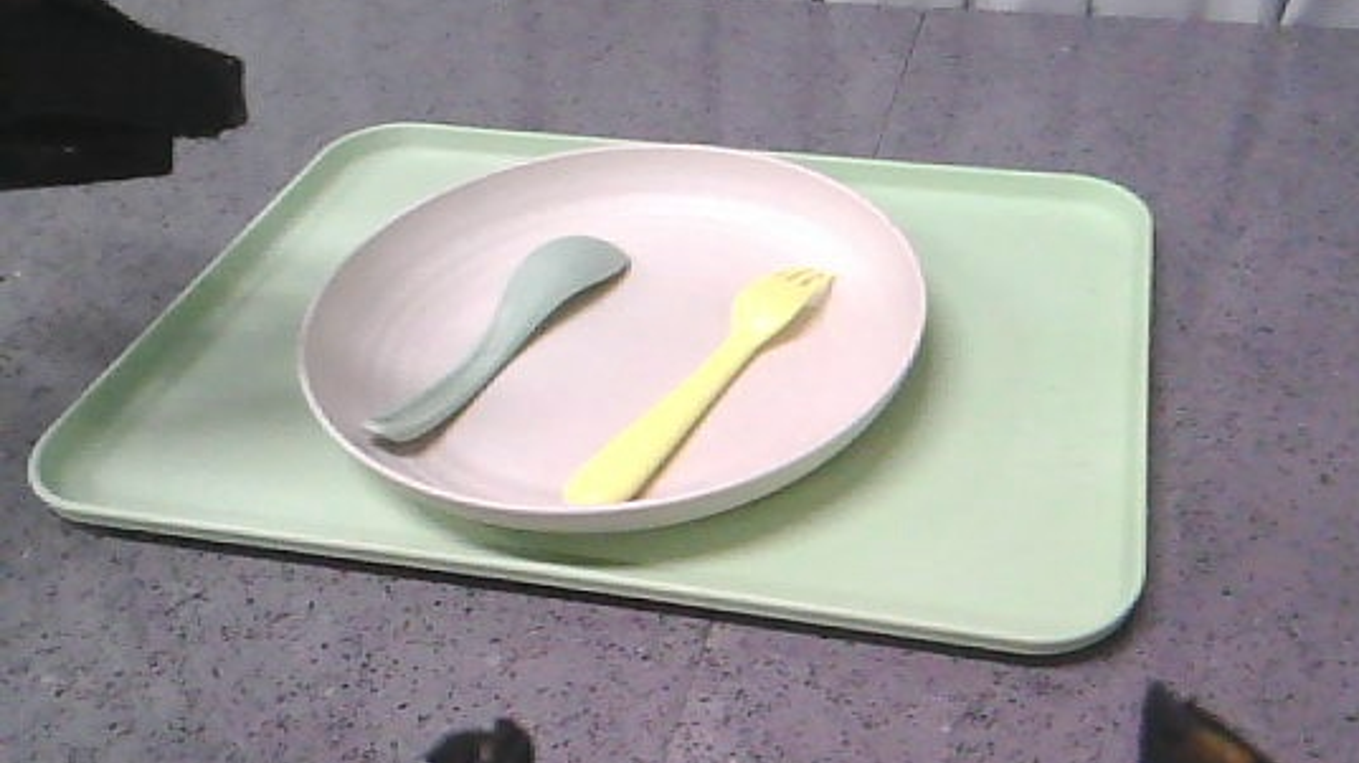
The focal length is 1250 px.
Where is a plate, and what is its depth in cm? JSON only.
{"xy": [706, 219], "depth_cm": 53.0}
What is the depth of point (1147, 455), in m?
0.435
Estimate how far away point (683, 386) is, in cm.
45.4
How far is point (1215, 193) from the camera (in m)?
0.560
